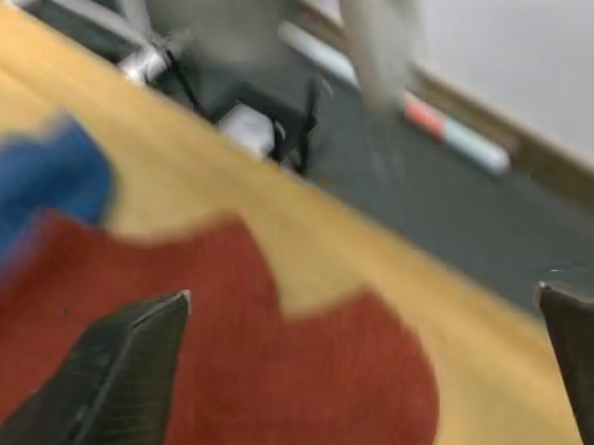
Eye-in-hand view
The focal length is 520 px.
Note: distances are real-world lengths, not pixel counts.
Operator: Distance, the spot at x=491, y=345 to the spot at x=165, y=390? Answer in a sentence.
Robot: The actual distance between the spot at x=491, y=345 and the spot at x=165, y=390 is close to 11.8 centimetres.
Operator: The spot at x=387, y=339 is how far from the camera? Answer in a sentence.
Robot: In camera coordinates, the spot at x=387, y=339 has a depth of 16.6 centimetres.
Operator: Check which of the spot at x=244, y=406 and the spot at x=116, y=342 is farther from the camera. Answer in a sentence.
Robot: When the spot at x=244, y=406 and the spot at x=116, y=342 are compared by camera distance, the farther is the spot at x=244, y=406.
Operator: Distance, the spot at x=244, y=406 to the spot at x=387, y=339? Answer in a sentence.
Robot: From the spot at x=244, y=406 to the spot at x=387, y=339 it is 5.1 centimetres.
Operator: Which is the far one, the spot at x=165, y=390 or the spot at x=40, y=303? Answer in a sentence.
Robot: Between the spot at x=165, y=390 and the spot at x=40, y=303, the greater distance from the camera belongs to the spot at x=40, y=303.
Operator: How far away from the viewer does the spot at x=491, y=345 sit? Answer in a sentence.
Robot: The z-distance from the camera to the spot at x=491, y=345 is 16.6 centimetres.
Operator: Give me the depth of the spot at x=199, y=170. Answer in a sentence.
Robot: The camera is separated from the spot at x=199, y=170 by 21.9 centimetres.
